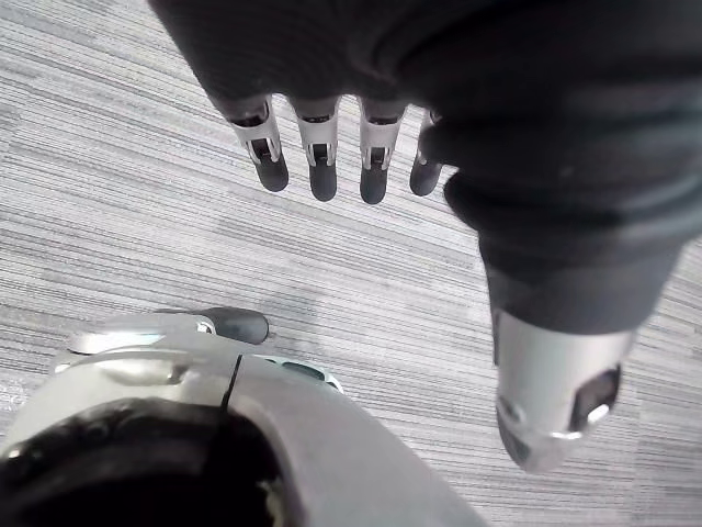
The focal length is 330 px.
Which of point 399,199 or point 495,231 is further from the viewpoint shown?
point 399,199

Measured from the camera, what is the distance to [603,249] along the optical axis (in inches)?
2.23

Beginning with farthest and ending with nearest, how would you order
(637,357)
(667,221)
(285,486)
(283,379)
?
(637,357), (283,379), (285,486), (667,221)

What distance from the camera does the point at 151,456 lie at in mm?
118

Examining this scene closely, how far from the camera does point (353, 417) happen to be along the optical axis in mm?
133

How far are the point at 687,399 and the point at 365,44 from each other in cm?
133.1

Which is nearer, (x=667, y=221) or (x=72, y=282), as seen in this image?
(x=667, y=221)

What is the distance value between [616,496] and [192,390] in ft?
3.567

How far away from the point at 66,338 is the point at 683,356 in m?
1.436

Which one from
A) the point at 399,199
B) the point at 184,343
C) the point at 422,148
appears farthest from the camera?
the point at 399,199

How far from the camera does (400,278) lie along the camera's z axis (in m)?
0.678

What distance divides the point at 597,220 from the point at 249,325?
549 millimetres

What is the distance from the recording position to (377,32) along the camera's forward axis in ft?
0.188

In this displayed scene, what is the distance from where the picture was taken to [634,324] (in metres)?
0.066

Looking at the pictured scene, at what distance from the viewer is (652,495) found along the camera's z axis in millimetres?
855

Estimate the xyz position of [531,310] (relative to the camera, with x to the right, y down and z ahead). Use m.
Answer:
(0.036, 0.008, 0.070)

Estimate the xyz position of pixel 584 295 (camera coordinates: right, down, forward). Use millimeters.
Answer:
(42, 4, 63)

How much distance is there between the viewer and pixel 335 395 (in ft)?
0.487

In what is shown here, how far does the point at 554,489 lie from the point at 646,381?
0.395 m

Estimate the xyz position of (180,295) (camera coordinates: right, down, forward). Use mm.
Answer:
(-295, 36, 546)

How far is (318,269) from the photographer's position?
0.623m

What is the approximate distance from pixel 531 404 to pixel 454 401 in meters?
0.677

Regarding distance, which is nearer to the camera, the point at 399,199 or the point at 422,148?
the point at 422,148
